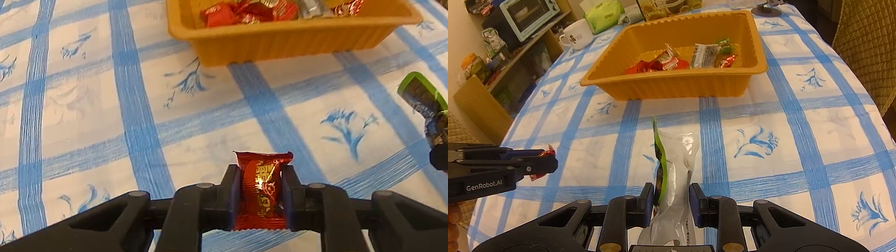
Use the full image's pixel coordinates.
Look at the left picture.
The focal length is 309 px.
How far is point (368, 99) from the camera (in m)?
0.311
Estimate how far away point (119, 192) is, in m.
0.222
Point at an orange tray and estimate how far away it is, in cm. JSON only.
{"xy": [270, 44], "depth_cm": 30.2}
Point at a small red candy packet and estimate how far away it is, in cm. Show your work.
Position in the image: (260, 188)
Edges: (260, 229), (264, 153)
Size in pixels = √((264 - 260)² + (229 - 153)²) = 76 px
Actual size ≈ 3.7 cm
Distance = focal length · actual size / size in pixels = 309 · 3.7 / 76 = 15.0 cm
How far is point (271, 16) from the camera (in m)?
0.346
